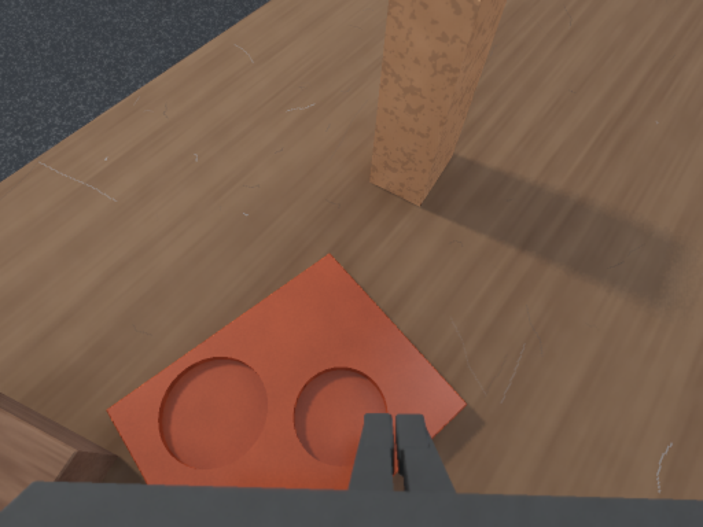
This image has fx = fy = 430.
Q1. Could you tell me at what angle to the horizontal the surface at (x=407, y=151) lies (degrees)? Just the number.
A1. 90

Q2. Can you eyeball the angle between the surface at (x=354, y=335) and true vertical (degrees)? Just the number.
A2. 90

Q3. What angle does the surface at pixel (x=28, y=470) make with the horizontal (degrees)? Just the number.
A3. 0

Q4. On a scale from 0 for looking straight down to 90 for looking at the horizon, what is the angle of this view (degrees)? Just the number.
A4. 27

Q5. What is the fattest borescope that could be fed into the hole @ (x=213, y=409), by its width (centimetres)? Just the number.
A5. 4

